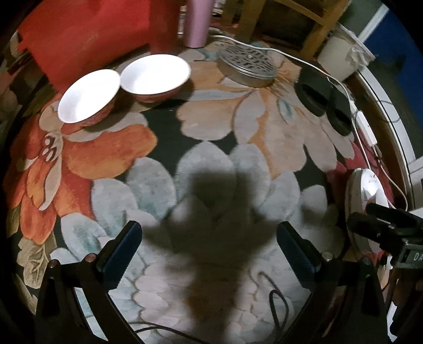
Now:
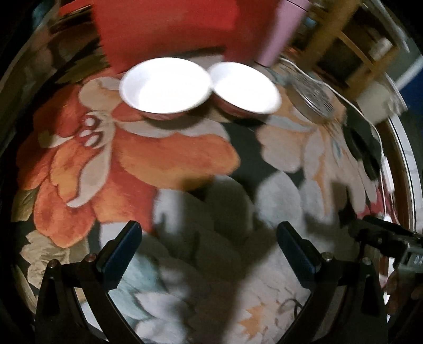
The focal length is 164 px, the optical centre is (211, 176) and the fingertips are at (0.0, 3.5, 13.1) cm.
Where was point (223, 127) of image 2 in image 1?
[143, 116]
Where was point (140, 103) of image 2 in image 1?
[76, 117]
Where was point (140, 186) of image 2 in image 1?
[81, 182]
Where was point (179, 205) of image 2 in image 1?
[108, 190]
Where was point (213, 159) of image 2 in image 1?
[133, 145]
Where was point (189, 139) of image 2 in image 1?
[114, 134]
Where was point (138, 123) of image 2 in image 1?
[79, 132]
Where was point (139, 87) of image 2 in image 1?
[74, 105]
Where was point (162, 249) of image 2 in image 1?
[100, 230]
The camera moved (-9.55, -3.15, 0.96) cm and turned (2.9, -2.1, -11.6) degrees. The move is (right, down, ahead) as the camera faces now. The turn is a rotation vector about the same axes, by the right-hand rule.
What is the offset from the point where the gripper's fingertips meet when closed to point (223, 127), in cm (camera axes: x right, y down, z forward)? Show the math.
Match in image 1: (143, 116)
Lens distortion: too large to triangulate
Depth by eye ~ 22.7 cm
Right of the camera ~ 1.7 cm
Down from the camera ~ -7.0 cm
Offset = (right, down, depth) - fingertips = (1.7, -7.0, 22.7) - (0.0, 3.5, 13.1) = (1.7, -10.5, 9.6) cm
Is that point where the fingertips would close? no
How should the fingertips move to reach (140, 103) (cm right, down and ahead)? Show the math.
Match in image 1: (76, 117)
Lens distortion: too large to triangulate
Depth by eye ~ 18.8 cm
Right of the camera ~ -9.5 cm
Down from the camera ~ -9.7 cm
Offset = (right, down, depth) - fingertips = (-9.5, -9.7, 18.8) - (0.0, 3.5, 13.1) = (-9.5, -13.2, 5.7) cm
Is that point where the fingertips would close? no
